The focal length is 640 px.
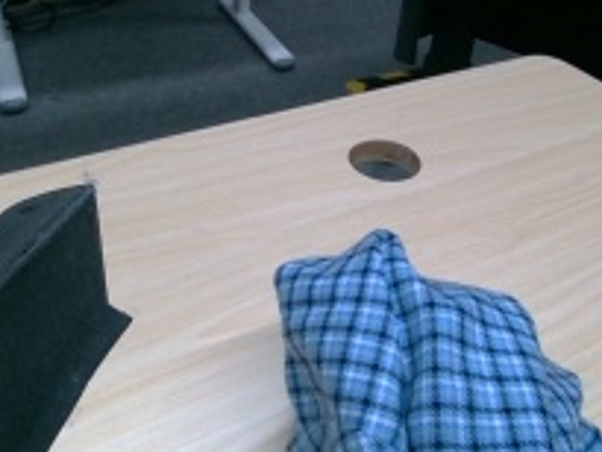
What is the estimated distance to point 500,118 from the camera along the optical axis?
490 mm

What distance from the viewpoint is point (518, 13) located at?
1274 mm

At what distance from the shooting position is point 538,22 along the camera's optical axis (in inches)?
47.81

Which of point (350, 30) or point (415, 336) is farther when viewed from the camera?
point (350, 30)

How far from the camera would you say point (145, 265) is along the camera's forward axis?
0.340 metres

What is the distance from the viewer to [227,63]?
1.875 m

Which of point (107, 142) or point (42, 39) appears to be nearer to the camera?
point (107, 142)

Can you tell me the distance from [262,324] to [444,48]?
128.3 cm

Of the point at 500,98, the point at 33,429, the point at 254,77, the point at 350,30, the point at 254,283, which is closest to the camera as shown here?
the point at 33,429

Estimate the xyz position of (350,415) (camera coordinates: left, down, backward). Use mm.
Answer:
(-15, 55, -188)

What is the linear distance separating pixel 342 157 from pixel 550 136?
167 millimetres

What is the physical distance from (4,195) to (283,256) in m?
0.171

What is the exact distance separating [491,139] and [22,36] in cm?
184.4

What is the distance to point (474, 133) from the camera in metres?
0.469

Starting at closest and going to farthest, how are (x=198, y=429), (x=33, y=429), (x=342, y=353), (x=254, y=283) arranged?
(x=33, y=429) → (x=342, y=353) → (x=198, y=429) → (x=254, y=283)

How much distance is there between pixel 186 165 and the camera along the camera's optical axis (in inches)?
16.23

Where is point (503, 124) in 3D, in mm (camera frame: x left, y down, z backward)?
(-156, -78, -482)

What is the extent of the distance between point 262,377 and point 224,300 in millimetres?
50

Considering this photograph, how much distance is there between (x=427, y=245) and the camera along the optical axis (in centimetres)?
36.9

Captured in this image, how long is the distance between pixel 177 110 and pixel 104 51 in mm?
415

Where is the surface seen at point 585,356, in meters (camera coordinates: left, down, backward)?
(-0.140, 0.064, -0.314)

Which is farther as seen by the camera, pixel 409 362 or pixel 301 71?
pixel 301 71

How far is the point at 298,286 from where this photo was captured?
9.15 inches
